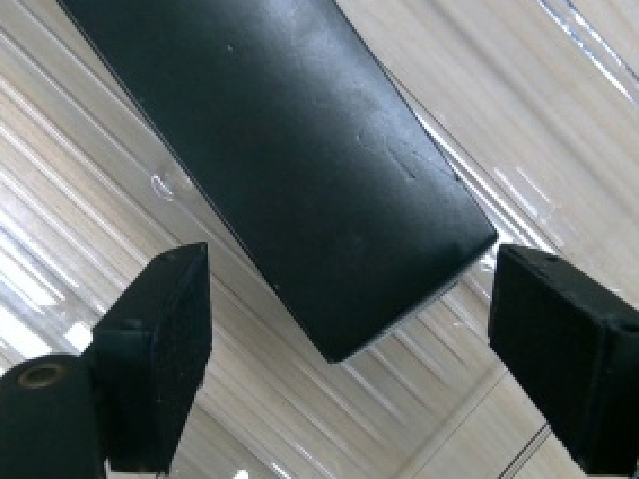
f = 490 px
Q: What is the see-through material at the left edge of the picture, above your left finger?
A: It is a piece of clear, shiny plastic with raised ridges.
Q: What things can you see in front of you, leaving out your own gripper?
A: A black box-like object, ridged clear plastic, a pale wood-look surface
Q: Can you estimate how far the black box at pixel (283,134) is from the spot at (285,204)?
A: Roughly 0.017m in a straight line.
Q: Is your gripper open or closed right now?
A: Open
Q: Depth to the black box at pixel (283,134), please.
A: 0.122m or so.
